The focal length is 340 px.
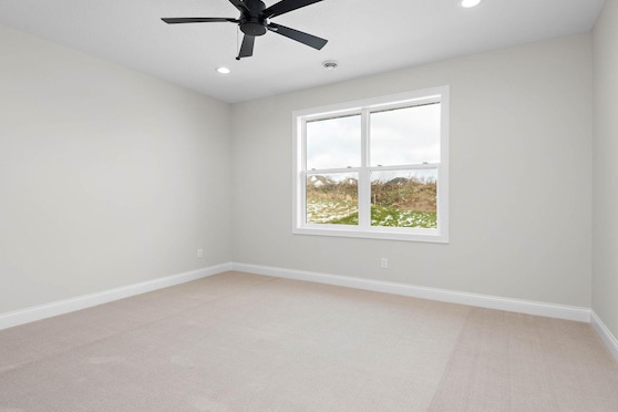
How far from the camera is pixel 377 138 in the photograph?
4305mm

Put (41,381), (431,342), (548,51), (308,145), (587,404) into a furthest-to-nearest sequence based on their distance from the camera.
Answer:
1. (308,145)
2. (548,51)
3. (431,342)
4. (41,381)
5. (587,404)

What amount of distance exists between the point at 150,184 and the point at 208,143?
1.15m

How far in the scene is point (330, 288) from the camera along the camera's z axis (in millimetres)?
4325

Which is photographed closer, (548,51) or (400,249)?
(548,51)

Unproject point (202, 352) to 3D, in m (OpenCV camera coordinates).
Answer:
(-0.79, 1.08, 2.56)

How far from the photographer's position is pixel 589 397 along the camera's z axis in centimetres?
190

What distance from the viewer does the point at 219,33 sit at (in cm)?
319

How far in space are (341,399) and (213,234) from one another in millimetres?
3734

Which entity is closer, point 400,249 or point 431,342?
point 431,342

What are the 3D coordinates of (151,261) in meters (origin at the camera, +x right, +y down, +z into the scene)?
(-1.98, 0.70, 4.37)

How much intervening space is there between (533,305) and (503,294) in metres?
0.27

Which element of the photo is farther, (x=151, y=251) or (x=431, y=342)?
(x=151, y=251)

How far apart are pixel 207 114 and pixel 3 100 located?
2391 millimetres

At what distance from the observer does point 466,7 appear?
2.65 m

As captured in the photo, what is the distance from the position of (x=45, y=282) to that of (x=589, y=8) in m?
5.38

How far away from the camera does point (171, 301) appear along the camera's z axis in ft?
12.6

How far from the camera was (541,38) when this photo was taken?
3.12 meters

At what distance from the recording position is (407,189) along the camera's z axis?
13.4 ft

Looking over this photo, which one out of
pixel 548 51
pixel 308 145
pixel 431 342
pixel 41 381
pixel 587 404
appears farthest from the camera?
pixel 308 145

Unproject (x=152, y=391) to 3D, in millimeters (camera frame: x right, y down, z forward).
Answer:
(-914, 1085, 2041)

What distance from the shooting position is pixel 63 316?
343 centimetres

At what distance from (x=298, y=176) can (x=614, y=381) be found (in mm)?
3792
